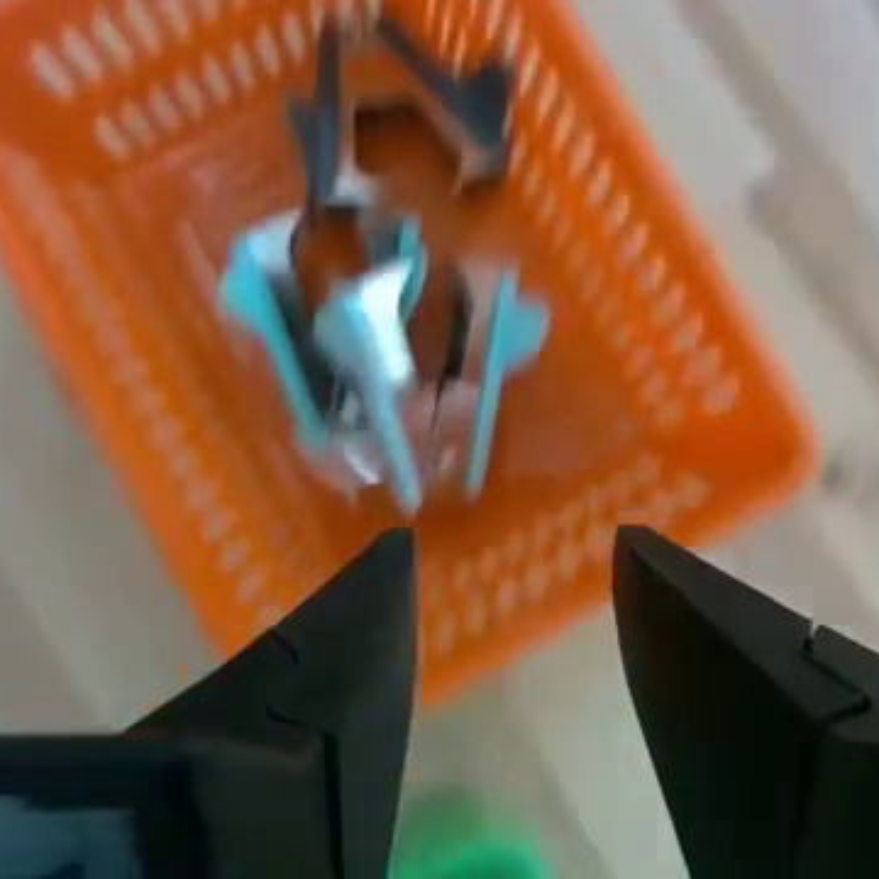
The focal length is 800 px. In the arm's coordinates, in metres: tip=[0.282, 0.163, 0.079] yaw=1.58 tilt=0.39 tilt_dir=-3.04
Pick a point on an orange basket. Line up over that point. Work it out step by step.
Orange basket: pixel (101, 101)
Where the gripper would land: (519, 529)
Offset right in the image: about -0.095 m
Offset up in the image: about 0.097 m
Image right, in the arm's axes = (cos(yaw), sin(yaw)) = (cos(1.58), sin(1.58)) = (-0.009, 1.000)
Image up, in the arm's axes = (-sin(yaw), cos(yaw)) = (-1.000, -0.009)
Move = offset right * image right + offset up * image up = -0.095 * (-0.009, 1.000) + 0.097 * (-1.000, -0.009) = (-0.096, -0.096) m
Goal = tip + move = (0.282, 0.163) + (-0.096, -0.096) = (0.186, 0.067) m
Length of the move = sqrt((-0.096)^2 + (-0.096)^2) = 0.136 m
Lined up already (within 0.02 m)? 0.136 >= 0.02, so no
